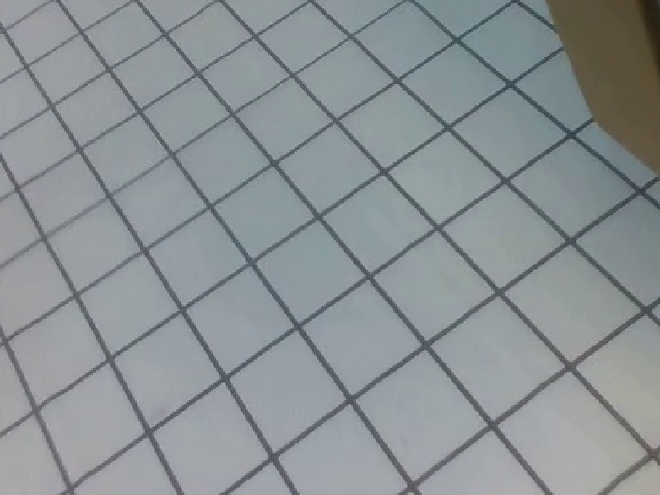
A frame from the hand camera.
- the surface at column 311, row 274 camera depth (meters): 0.488
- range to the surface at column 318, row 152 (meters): 0.535
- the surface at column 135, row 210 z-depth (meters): 0.552
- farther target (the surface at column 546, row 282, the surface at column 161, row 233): surface at column 161, row 233
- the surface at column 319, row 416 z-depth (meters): 0.441
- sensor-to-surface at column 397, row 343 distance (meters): 0.450
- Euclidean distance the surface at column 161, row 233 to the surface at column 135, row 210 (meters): 0.026
